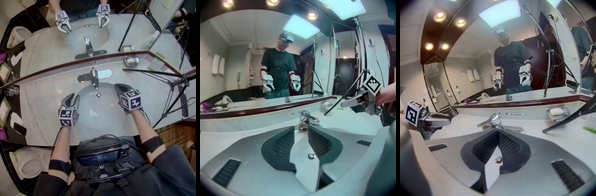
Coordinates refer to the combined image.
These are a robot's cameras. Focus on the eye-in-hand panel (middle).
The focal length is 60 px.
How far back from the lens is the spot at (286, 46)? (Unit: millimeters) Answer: 690
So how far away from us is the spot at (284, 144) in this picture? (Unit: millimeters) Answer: 77
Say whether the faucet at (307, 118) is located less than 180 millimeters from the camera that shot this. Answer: no
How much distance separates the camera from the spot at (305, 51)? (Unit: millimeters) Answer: 1473
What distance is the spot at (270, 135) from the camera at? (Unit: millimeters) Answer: 72
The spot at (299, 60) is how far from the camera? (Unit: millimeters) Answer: 1718
